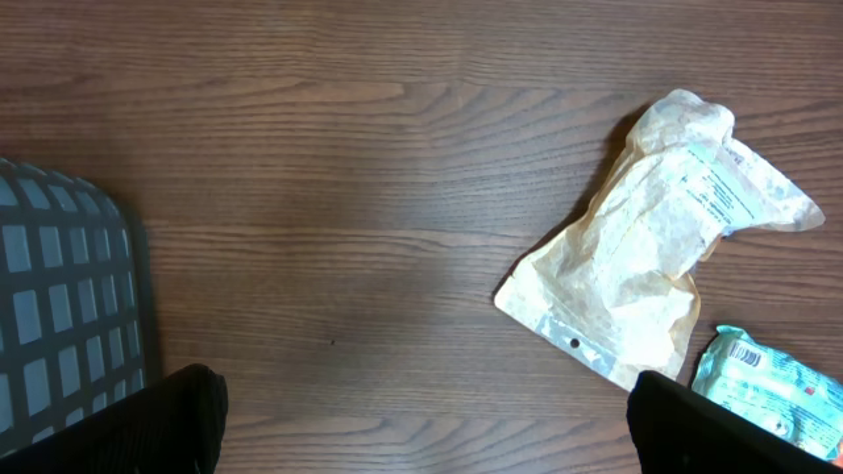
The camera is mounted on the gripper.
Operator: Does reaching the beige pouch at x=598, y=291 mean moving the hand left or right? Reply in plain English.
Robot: In this image, the beige pouch at x=598, y=291 sits on the gripper's right.
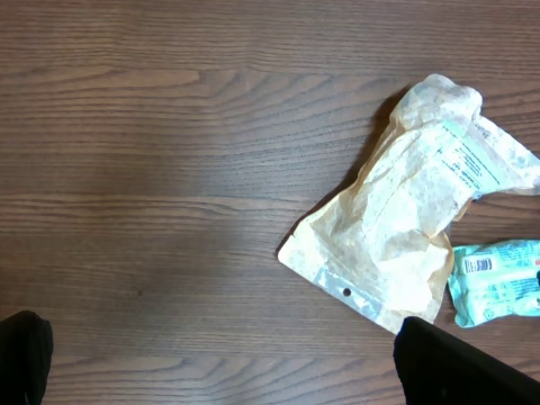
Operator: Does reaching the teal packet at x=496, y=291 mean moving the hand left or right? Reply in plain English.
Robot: In this image, the teal packet at x=496, y=291 sits on the gripper's right.
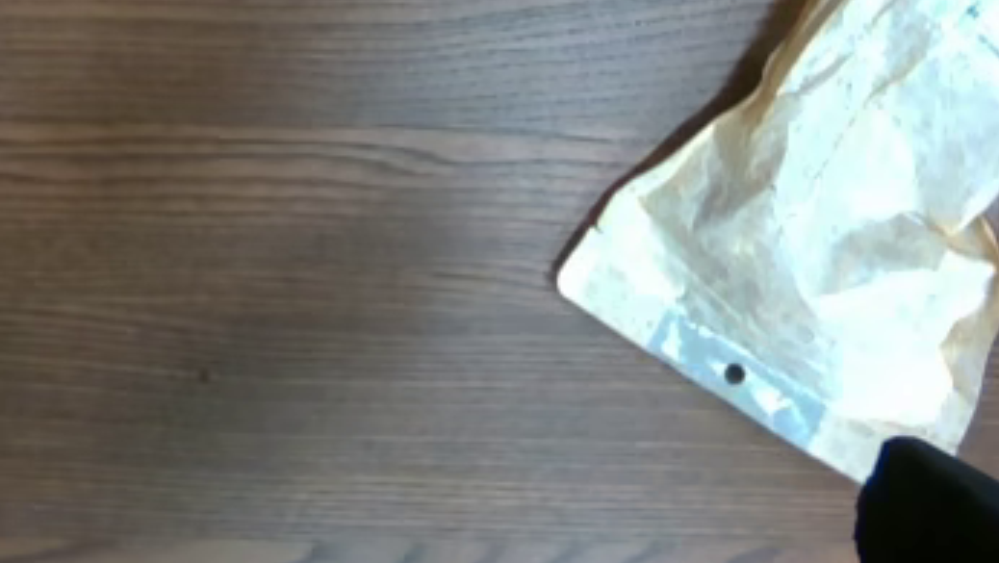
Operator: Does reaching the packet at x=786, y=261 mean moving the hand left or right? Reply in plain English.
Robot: In this image, the packet at x=786, y=261 sits on the gripper's right.
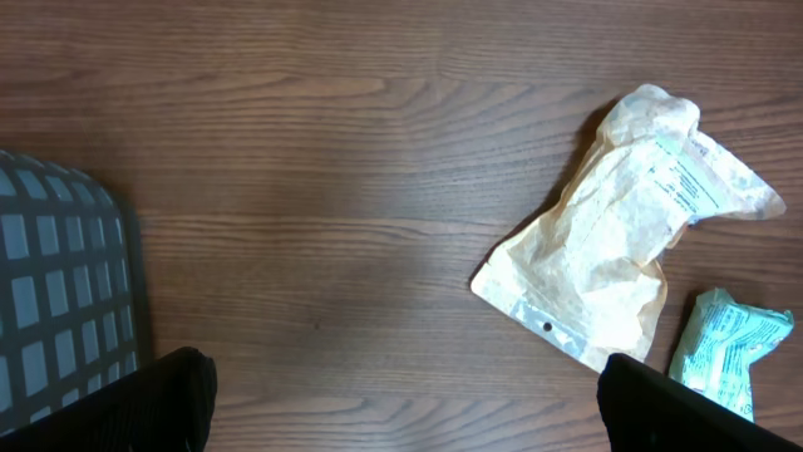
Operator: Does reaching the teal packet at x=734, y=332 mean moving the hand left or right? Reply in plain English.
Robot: In this image, the teal packet at x=734, y=332 sits on the gripper's right.
